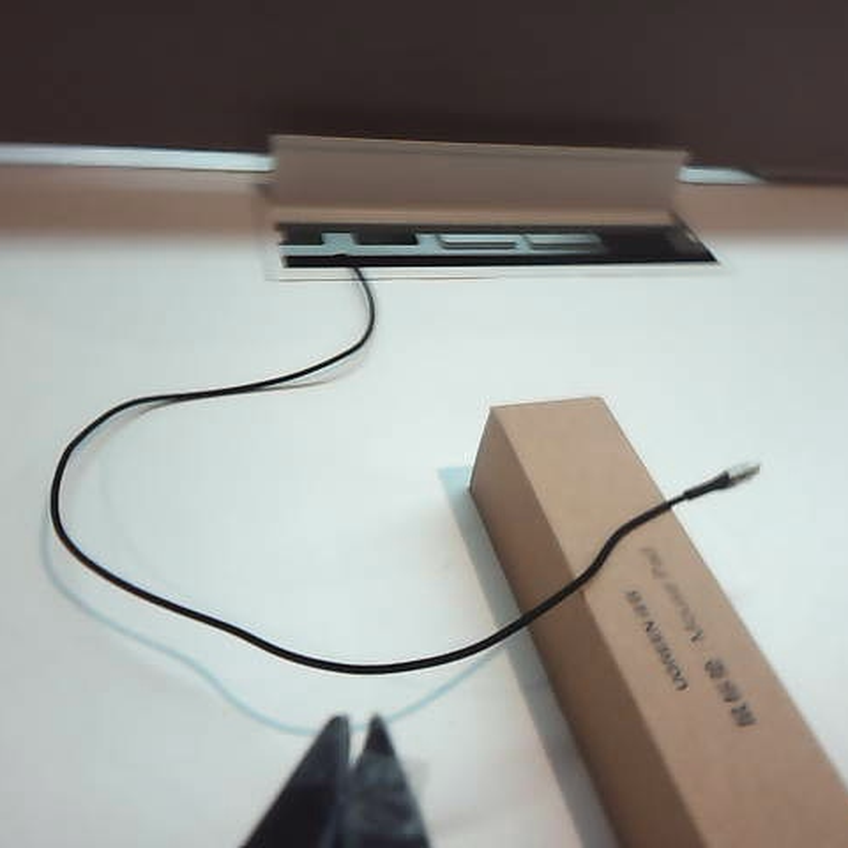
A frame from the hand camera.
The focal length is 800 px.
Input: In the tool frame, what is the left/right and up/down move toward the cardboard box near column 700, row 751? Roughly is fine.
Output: 105 millimetres right and 168 millimetres down
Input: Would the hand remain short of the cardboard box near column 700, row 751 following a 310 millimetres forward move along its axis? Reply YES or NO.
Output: NO
